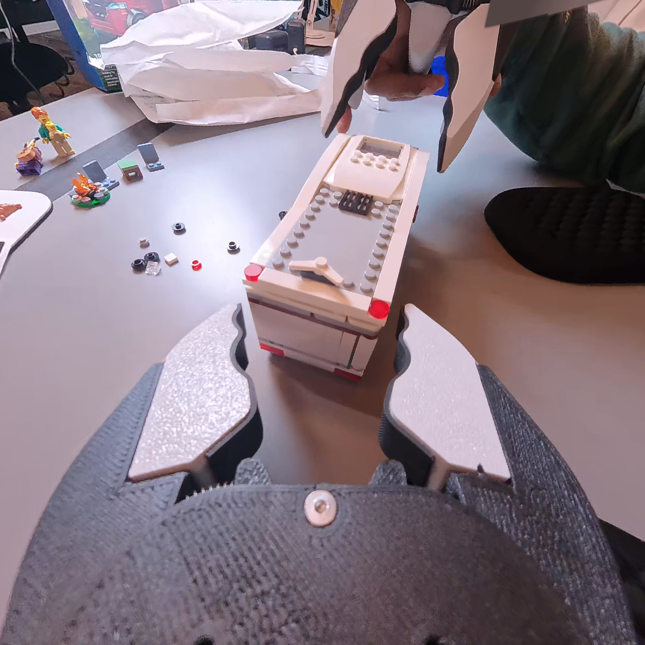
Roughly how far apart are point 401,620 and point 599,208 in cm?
38.6

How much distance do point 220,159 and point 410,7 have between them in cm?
22.8

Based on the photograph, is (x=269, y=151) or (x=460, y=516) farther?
(x=269, y=151)

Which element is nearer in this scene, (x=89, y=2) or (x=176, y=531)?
(x=176, y=531)

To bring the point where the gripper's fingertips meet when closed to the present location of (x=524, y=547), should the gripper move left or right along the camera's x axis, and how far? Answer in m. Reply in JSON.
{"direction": "right", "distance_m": 0.036}

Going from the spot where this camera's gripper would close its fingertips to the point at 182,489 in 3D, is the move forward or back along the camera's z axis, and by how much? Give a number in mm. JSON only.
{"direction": "back", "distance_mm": 88}

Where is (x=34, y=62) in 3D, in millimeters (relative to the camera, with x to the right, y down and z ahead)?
(-1430, -1290, 1342)

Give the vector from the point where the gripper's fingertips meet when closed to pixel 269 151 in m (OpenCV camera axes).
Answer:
(-0.066, -0.208, 0.198)

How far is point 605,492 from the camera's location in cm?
14.4

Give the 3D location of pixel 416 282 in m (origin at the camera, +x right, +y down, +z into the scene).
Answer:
(0.079, -0.033, 0.226)

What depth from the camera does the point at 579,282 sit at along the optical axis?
23.3 centimetres

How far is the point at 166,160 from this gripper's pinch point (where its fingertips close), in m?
0.309

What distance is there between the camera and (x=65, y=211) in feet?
0.825

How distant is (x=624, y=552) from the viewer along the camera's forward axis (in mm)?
114

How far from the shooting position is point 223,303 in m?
0.202

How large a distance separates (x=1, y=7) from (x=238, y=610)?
217.0 centimetres

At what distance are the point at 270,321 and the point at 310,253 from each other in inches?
1.53

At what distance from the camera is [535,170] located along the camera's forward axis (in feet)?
1.156

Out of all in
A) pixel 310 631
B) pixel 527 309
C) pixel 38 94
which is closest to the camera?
pixel 310 631

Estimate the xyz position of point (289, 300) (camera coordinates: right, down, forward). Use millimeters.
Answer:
(-15, -10, 118)

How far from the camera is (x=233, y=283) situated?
0.703ft

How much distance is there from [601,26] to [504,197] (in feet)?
0.518

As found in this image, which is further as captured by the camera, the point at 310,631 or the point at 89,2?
the point at 89,2

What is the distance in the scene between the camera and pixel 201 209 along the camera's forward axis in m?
0.266

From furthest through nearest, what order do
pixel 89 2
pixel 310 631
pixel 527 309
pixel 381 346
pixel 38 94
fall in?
pixel 38 94, pixel 89 2, pixel 527 309, pixel 381 346, pixel 310 631

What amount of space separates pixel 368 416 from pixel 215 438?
0.112 m

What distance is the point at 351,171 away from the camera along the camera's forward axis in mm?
162
